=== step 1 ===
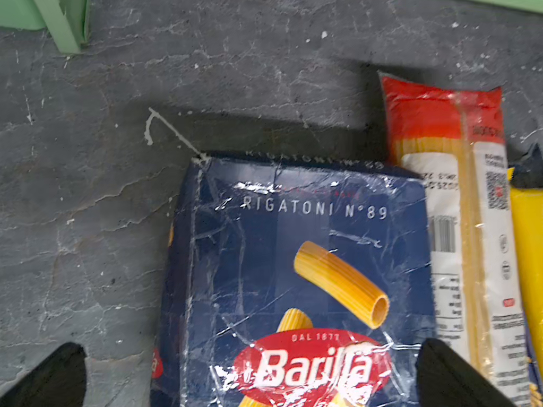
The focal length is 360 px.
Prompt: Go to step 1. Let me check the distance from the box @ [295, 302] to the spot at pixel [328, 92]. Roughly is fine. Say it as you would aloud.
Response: One hundred sixty-three millimetres.

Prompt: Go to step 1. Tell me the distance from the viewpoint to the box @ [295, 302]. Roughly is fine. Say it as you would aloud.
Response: One hundred ninety-six millimetres.

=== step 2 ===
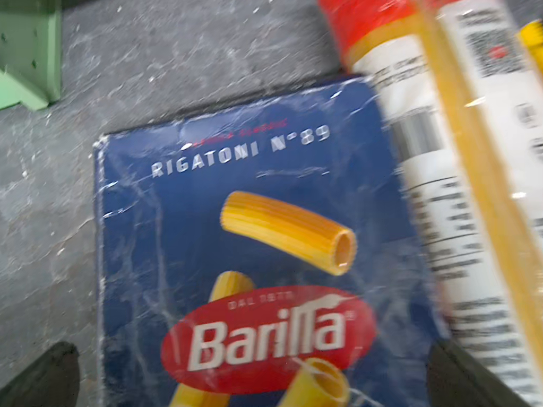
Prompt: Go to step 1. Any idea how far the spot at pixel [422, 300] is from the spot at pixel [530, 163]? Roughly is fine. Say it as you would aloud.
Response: One hundred seventy-five millimetres.

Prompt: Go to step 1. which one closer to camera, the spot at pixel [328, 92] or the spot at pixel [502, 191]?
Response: The spot at pixel [502, 191].

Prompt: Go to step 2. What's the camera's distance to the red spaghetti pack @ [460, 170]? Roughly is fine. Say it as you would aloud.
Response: One hundred fifty-seven millimetres.

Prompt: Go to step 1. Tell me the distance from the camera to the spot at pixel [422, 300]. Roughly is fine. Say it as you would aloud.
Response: Two hundred eleven millimetres.

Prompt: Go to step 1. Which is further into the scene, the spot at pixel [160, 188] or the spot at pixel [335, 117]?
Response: The spot at pixel [335, 117].

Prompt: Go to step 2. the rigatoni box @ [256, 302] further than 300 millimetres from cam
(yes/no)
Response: No.

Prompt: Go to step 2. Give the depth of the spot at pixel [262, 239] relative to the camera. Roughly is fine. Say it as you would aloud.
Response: One hundred sixty-two millimetres.

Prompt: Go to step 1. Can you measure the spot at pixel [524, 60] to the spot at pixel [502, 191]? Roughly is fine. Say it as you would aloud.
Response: One hundred ninety millimetres.

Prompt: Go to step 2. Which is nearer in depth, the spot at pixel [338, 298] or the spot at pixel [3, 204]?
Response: The spot at pixel [338, 298].

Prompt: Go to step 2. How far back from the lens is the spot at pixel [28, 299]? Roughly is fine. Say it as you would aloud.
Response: Two hundred thirty-five millimetres.

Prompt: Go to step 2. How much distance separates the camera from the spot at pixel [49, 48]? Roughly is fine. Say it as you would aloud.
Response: Two hundred seventy-two millimetres.

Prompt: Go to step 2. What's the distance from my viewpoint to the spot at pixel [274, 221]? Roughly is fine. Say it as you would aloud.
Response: One hundred sixty-three millimetres.

